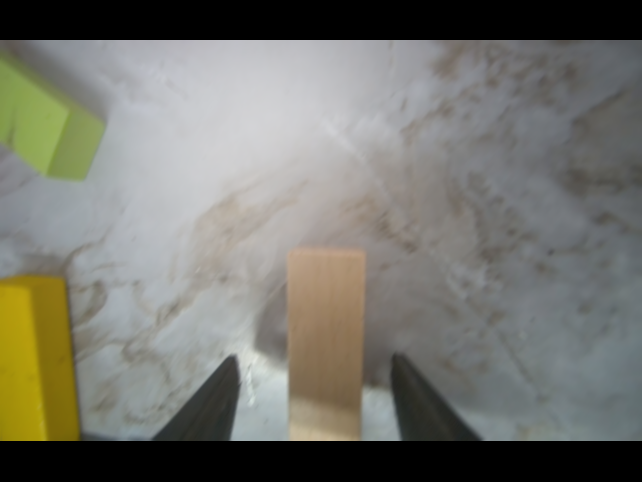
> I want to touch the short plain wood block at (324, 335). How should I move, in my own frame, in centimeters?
Right 0.3 centimeters, up 1.9 centimeters and back 0.1 centimeters.
